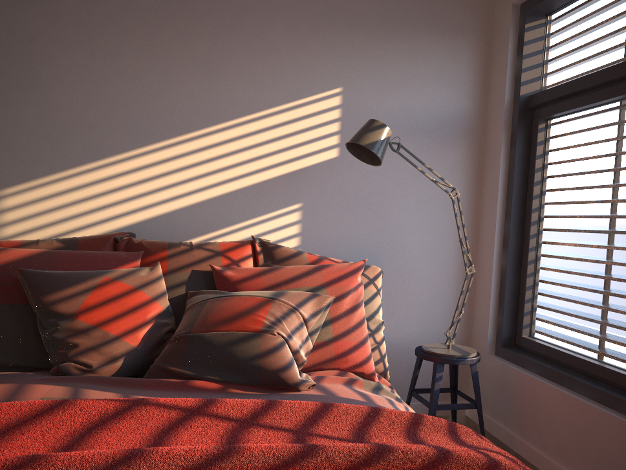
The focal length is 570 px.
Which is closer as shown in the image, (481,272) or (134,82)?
(134,82)

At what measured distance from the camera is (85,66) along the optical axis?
2938mm

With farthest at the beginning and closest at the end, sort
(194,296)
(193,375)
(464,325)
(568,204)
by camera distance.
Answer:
(464,325) > (568,204) > (194,296) > (193,375)

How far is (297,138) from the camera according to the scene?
10.4 feet

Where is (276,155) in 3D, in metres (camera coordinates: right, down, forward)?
(-0.20, -0.43, 3.14)

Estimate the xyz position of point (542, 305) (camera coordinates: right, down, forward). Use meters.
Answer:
(1.22, 0.38, 3.03)

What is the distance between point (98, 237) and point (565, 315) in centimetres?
233

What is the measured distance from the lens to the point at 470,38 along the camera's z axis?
3349 mm

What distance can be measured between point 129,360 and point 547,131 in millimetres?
2392

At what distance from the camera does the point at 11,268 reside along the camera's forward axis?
234cm

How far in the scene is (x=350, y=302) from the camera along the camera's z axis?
8.39ft

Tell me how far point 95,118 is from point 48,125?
228 mm

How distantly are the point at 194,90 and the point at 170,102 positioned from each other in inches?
5.6

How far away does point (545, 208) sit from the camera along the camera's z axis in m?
3.06

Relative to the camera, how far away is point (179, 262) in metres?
2.71

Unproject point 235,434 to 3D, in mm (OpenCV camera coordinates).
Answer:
(-192, 496, 1398)

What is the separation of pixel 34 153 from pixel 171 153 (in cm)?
67

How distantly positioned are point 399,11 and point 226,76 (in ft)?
3.41

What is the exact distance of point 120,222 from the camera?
2.99 meters

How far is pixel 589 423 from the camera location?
2368 mm

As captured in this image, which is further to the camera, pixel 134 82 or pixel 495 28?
pixel 495 28

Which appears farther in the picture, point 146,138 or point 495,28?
point 495,28

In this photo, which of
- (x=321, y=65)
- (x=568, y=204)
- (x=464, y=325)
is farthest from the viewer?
(x=464, y=325)
